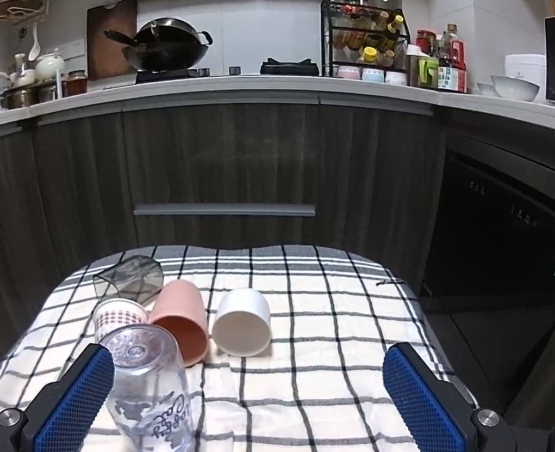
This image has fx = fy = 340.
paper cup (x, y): (118, 316)
